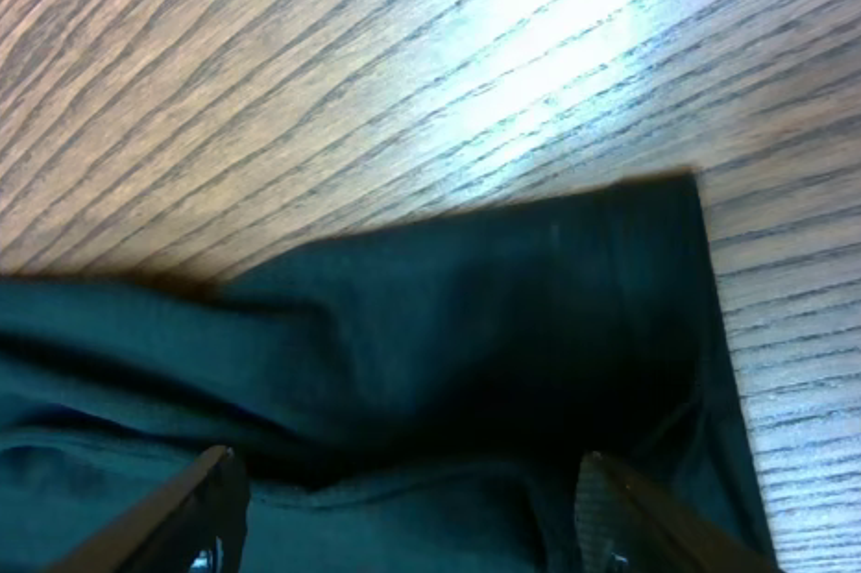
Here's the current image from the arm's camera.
For alignment with the black garment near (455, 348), what lateral step should the arm take (metres)?
0.013 m to the right.
How far back from the lens is the black garment (metres)?
0.174 m.
